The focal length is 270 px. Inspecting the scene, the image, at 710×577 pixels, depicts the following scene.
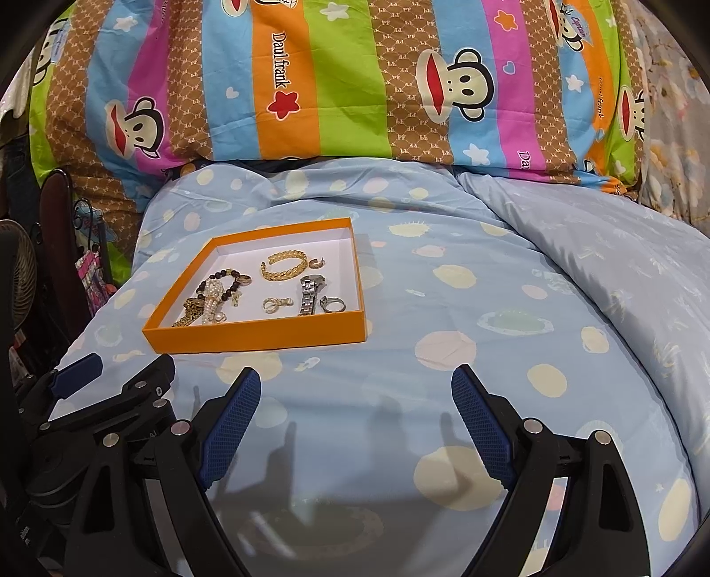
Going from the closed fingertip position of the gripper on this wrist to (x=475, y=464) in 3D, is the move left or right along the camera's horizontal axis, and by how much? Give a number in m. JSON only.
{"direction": "right", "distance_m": 0.065}

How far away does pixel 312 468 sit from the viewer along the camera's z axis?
0.433 ft

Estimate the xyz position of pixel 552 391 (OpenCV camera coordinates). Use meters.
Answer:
(0.140, 0.067, 0.152)

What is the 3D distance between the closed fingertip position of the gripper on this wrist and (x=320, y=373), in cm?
6.6

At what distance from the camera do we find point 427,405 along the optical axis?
16.1cm

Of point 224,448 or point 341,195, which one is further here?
point 341,195

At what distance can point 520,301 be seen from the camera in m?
0.239

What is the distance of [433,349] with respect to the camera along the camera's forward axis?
0.201m

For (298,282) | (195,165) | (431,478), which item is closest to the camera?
(431,478)

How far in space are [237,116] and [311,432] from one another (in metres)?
0.620

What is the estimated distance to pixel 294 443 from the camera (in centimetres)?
14.5

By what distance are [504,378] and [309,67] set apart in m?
0.636

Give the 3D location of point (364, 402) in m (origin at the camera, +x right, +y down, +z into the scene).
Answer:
(0.005, 0.066, 0.167)

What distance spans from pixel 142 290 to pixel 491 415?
433 millimetres

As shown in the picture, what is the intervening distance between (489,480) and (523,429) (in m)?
0.084

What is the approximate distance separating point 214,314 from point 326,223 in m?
0.192

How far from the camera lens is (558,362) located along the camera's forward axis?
0.171 m

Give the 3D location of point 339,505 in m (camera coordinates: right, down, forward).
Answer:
(-0.009, 0.107, 0.113)

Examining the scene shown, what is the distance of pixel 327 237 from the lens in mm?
373

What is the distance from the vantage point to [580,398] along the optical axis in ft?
0.461

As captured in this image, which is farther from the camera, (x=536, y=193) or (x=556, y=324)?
(x=536, y=193)

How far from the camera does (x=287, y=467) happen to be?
13.3 centimetres

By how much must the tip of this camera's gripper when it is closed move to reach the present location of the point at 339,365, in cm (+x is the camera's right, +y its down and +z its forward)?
(-1.3, 1.2, 6.4)

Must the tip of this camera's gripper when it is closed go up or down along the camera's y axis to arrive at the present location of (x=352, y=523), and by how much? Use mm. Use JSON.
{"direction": "down", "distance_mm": 76}

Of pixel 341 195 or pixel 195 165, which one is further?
pixel 195 165

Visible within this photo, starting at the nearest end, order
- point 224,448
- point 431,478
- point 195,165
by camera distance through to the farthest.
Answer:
point 224,448, point 431,478, point 195,165

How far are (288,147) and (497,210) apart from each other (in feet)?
1.418
